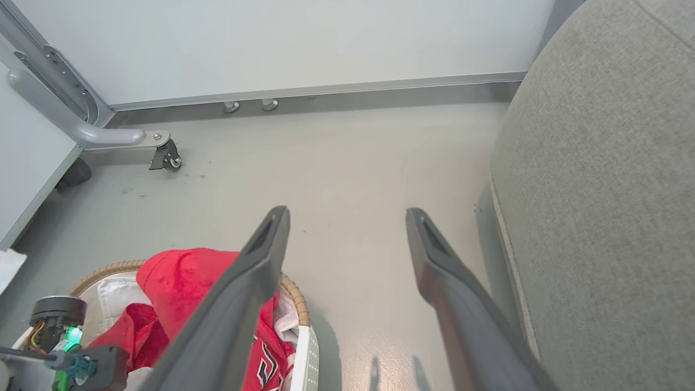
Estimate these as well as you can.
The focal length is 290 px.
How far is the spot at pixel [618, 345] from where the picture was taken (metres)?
0.162
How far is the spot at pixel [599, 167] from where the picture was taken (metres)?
0.183
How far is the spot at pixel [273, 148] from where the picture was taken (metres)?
0.621
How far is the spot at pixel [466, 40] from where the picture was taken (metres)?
0.500
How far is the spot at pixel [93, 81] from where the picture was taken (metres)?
0.613
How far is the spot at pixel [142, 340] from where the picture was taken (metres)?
0.331
